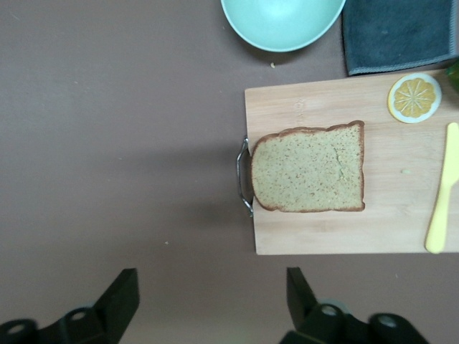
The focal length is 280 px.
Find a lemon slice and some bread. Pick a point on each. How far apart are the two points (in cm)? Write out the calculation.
Lemon slice: at (414, 96), depth ≈ 32.9 cm
Bread: at (305, 168), depth ≈ 35.5 cm
Gap across the image ≈ 15.2 cm
Depth gap = 35.5 - 32.9 = 2.6 cm
Distance = sqrt(gap across the image^2 + depth gap^2) = sqrt(15.2^2 + 2.6^2) = 15.4 cm
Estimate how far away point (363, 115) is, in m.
0.346
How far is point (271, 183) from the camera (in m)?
0.364
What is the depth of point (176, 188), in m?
0.413
